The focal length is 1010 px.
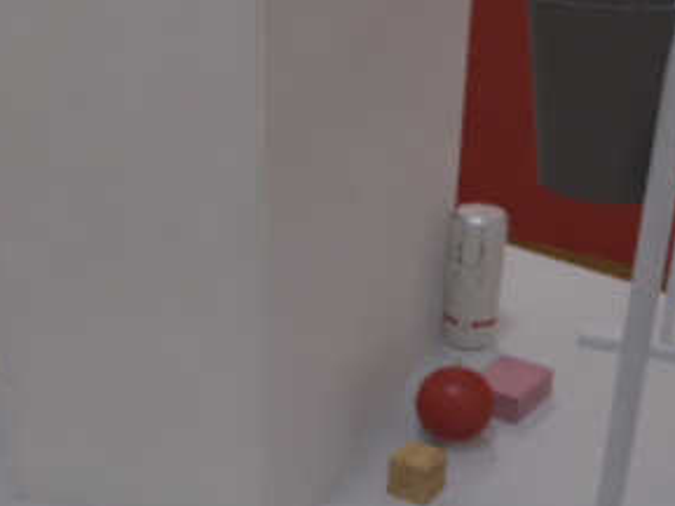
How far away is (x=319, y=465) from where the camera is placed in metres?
0.73

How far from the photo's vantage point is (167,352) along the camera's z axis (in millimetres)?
633

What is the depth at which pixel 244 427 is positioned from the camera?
24.76 inches

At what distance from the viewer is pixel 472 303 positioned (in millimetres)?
966

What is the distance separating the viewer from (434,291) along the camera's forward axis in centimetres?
96.9

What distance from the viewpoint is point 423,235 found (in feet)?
2.95

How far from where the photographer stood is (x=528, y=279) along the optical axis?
1170 mm

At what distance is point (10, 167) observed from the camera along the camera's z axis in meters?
0.63

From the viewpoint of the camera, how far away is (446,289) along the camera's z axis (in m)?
0.99
